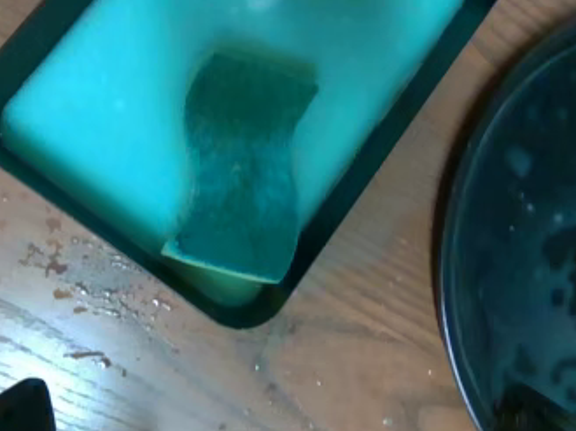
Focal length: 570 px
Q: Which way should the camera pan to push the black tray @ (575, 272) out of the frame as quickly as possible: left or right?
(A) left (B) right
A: (A) left
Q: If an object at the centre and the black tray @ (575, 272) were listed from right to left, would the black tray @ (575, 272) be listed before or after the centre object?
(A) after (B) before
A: (B) before
